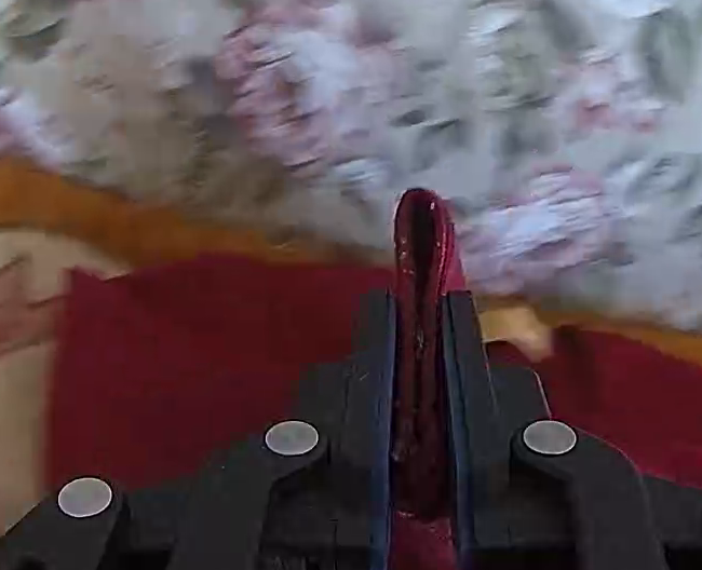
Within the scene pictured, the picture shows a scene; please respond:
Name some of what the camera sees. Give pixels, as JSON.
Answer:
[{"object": "red garment", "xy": [421, 269]}]

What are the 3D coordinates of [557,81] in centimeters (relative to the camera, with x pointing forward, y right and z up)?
(31.2, 10.4, 10.1)

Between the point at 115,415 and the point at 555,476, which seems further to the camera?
the point at 115,415

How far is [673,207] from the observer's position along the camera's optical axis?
35.6 centimetres

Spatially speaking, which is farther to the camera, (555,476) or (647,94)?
(647,94)

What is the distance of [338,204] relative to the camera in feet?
1.089

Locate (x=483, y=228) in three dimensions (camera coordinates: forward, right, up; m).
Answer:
(0.347, 0.070, 0.029)

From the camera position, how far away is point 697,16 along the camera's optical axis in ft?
1.025

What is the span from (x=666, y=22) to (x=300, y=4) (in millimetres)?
199

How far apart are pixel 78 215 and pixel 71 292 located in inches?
2.80

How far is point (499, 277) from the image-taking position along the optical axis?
367 mm

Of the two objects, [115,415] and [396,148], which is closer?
[115,415]

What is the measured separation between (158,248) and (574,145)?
21.7cm

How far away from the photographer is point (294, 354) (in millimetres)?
277

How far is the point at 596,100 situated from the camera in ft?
1.051

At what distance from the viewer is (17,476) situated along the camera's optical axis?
210 mm

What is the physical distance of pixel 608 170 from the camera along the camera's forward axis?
33.9 cm

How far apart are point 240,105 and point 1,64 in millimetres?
121
